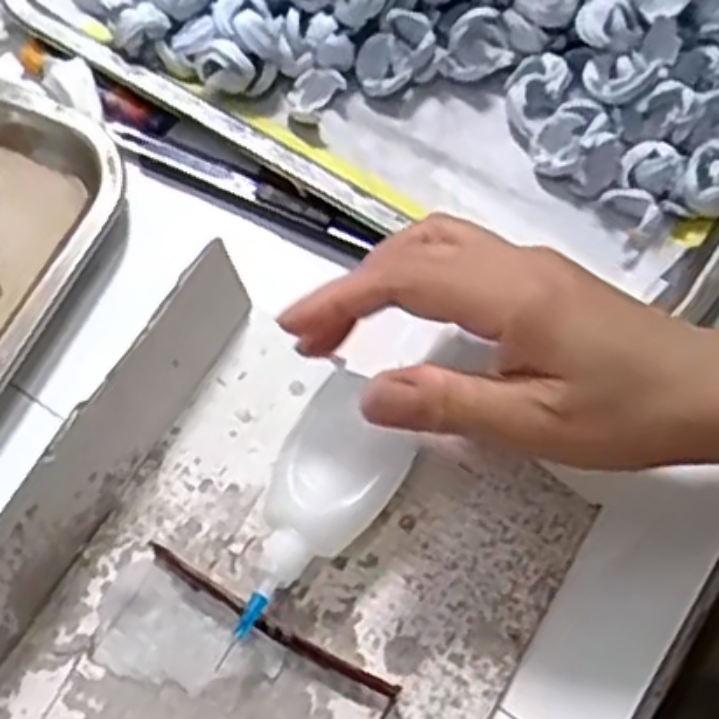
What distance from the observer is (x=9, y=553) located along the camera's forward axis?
1.058 ft

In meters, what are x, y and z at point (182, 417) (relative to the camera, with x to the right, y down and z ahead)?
(-0.068, 0.022, 0.385)

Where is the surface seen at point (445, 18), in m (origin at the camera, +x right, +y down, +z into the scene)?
(0.035, -0.148, 0.465)

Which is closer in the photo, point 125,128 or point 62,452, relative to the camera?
point 62,452

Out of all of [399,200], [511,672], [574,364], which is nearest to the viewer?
[574,364]

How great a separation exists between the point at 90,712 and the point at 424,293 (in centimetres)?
18.0

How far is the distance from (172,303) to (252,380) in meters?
0.050

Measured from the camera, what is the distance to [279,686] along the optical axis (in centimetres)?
34.3

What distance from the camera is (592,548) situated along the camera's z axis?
0.378 meters

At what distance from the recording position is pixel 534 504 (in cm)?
38.4

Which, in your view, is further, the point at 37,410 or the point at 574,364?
the point at 37,410

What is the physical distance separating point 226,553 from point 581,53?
0.250 meters

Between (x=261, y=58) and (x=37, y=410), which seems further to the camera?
(x=261, y=58)

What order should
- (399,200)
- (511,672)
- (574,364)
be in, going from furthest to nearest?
(399,200)
(511,672)
(574,364)

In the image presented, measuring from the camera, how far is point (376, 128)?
448 mm

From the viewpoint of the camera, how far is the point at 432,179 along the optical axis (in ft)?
1.456

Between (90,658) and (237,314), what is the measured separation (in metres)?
0.145

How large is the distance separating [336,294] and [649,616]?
0.525ft

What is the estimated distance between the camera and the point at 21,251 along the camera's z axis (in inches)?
16.09

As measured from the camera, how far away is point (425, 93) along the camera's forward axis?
45.5 cm

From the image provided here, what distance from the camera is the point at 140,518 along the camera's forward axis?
367 millimetres

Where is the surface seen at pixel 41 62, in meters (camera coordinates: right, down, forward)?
(-0.141, -0.131, 0.444)

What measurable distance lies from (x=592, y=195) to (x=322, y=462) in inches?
6.65
